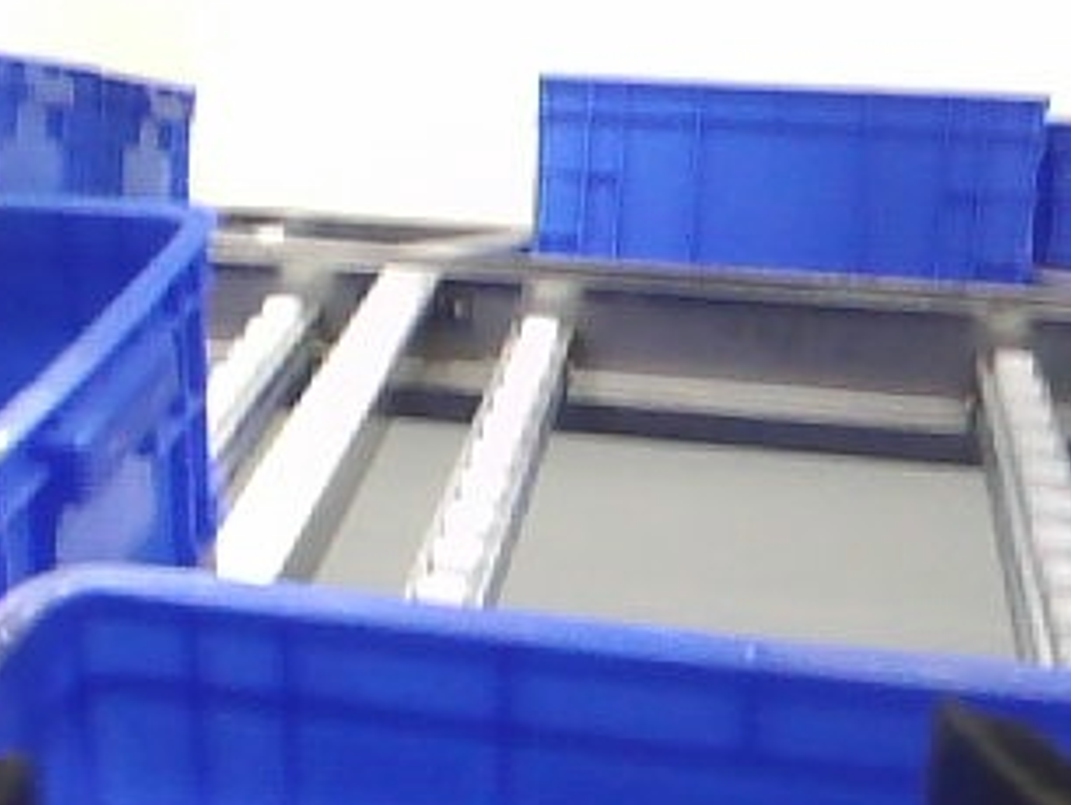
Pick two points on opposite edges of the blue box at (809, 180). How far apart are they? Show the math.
Physical span ≈ 41.2 cm
Opposite edges: (541, 169), (1034, 191)
Span in pixels = √((1034 - 541)² + (191 - 169)²) = 493 px
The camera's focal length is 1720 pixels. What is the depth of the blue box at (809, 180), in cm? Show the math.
Distance = focal length × physical span / span in pixels = 1720 × 41.2 / 493 = 143.7 cm
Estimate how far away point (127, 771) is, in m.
0.525
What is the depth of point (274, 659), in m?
0.498
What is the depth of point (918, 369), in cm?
112.7
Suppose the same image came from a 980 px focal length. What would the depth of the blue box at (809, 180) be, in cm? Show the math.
Distance = focal length × physical span / span in pixels = 980 × 41.2 / 493 = 81.9 cm
